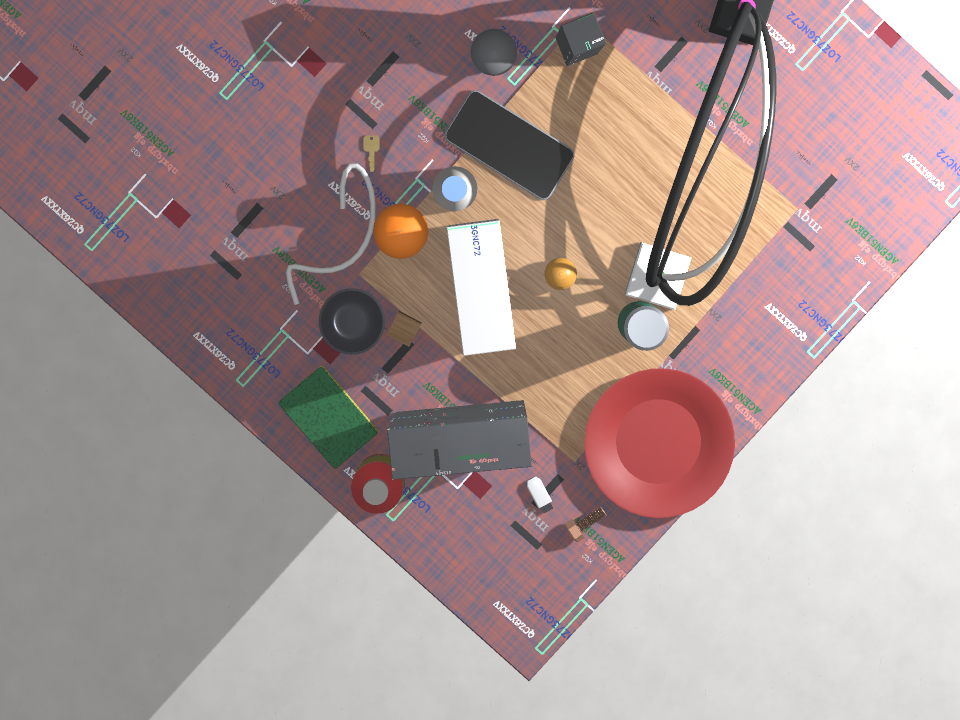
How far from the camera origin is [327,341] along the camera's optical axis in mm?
2799

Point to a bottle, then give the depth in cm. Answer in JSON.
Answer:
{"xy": [376, 485], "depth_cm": 269.6}

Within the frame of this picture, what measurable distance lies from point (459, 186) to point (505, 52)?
188 millimetres

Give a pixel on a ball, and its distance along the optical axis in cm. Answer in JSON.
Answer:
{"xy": [493, 52], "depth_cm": 273.6}

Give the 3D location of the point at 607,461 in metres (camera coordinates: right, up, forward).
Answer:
(0.158, -0.125, 2.814)

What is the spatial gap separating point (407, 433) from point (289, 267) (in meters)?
0.319

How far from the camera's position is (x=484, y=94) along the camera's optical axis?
9.142 ft

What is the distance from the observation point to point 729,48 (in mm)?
2548

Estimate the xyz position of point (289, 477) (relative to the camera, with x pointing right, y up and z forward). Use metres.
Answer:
(-0.312, -0.192, 3.726)

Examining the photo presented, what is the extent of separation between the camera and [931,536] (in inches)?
146.97

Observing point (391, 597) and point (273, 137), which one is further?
point (391, 597)

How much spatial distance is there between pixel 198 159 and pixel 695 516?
126.7 centimetres

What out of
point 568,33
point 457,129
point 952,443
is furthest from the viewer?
point 952,443

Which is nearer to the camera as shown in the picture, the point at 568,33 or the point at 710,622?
the point at 568,33

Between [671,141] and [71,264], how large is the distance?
755mm

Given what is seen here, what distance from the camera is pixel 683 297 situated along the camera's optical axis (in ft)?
8.954

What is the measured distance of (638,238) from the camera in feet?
9.205

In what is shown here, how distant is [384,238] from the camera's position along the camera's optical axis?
2749mm

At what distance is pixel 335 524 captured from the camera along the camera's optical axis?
12.242 feet
